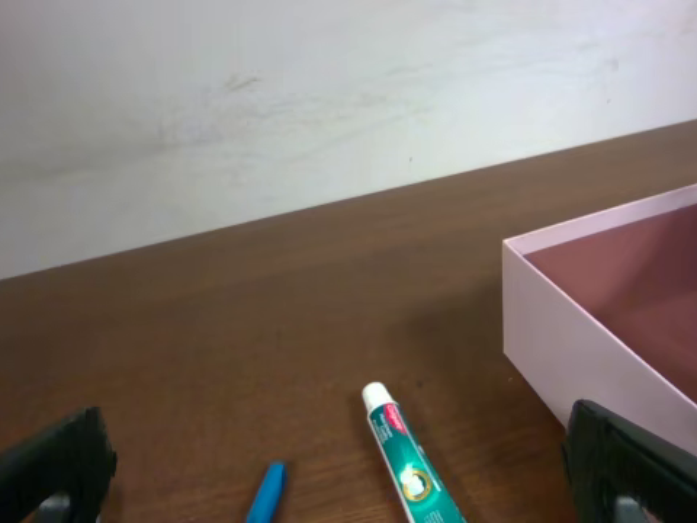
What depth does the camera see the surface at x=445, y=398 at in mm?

311 millimetres.

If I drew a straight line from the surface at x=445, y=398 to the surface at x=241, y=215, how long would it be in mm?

386 millimetres.

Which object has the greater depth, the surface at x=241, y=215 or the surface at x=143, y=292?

The surface at x=241, y=215.

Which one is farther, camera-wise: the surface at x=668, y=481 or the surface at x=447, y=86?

The surface at x=447, y=86.

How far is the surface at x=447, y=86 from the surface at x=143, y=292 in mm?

422 millimetres.

